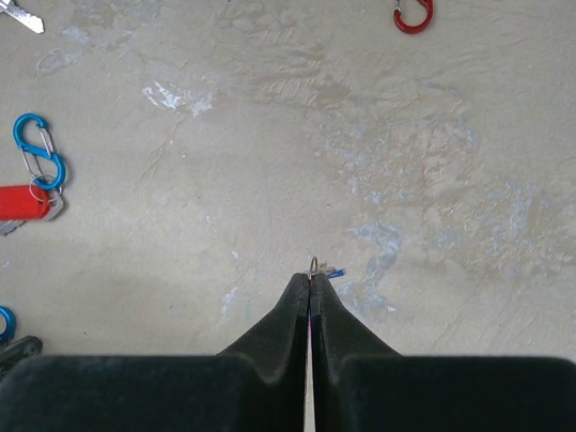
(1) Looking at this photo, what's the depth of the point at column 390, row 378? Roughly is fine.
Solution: roughly 32mm
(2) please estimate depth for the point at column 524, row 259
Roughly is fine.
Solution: roughly 234mm
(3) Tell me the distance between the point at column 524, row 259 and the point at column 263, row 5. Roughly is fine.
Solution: roughly 217mm
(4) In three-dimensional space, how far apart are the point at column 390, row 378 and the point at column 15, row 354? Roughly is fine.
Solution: roughly 289mm
